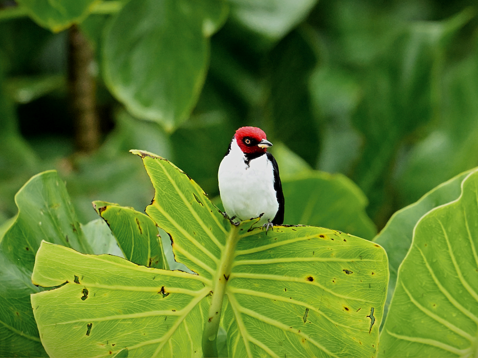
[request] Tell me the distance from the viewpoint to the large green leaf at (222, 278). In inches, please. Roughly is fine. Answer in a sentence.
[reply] I'd say 31 in.
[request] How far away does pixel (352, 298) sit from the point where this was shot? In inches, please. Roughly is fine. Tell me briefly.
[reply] Around 31 in.
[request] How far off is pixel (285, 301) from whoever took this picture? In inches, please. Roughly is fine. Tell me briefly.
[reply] 32 in, roughly.
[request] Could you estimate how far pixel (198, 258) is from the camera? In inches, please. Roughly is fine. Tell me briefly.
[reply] Somewhere near 31 in.
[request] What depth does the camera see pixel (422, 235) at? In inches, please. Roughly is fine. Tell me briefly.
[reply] Estimated at 32 in.
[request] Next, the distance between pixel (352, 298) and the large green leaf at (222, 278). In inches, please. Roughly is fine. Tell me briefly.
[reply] Approximately 6 in.
